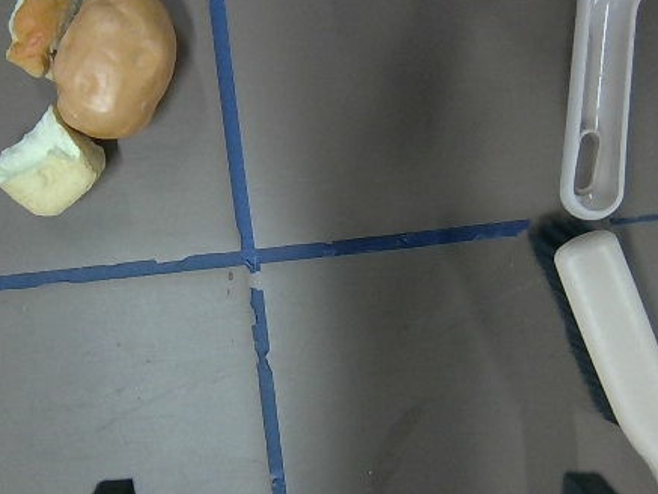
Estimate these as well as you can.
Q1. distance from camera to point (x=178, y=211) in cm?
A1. 46

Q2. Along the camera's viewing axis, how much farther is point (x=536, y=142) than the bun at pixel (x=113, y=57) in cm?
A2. 7

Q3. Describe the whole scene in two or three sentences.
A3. A grey surface is divided into sections by strips of blue tape. Bread-like pieces sit at the top left, including a rounded, shiny brown one and a cream-coloured one. On the right are a white plastic handle with a slot near its end and a white-handled brush with dark bristles.

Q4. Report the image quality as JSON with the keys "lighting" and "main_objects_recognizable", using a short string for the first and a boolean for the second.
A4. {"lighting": "dim with soft shadows", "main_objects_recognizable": true}

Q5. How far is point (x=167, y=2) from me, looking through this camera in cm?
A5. 44

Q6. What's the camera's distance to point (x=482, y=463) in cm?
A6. 49

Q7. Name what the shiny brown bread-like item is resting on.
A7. the grey surface

